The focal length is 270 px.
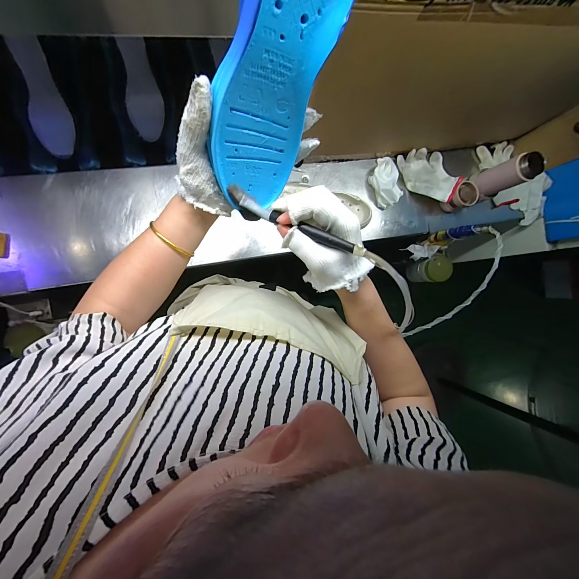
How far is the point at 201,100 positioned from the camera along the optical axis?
229 millimetres

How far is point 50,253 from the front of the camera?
23.73 inches

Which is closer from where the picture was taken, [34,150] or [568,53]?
[568,53]

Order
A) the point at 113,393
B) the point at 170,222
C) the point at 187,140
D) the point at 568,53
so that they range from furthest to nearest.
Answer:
the point at 568,53, the point at 170,222, the point at 187,140, the point at 113,393

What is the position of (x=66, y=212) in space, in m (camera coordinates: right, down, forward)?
(-0.491, -0.170, 0.601)

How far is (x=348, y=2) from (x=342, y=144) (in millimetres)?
685

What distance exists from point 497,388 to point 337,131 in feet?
7.21

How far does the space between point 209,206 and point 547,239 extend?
1.07 metres

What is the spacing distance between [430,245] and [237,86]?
0.75 metres

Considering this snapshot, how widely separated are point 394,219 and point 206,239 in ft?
1.71

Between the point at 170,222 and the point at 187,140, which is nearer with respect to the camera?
the point at 187,140

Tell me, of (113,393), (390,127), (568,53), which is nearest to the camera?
(113,393)

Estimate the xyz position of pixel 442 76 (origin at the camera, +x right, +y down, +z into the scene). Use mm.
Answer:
(334, -465, 595)

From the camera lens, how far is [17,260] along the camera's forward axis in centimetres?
58.8

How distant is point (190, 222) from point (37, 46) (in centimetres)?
61.4

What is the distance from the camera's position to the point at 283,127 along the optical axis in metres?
0.28

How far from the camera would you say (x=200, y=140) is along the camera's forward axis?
0.26 meters

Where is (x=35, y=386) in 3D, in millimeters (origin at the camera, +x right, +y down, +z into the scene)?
(-202, 78, 217)

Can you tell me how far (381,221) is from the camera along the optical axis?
0.75 metres

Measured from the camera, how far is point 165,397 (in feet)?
0.67

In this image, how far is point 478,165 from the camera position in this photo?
800mm

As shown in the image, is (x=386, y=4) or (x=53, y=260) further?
(x=53, y=260)

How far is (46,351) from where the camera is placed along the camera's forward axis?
234 millimetres
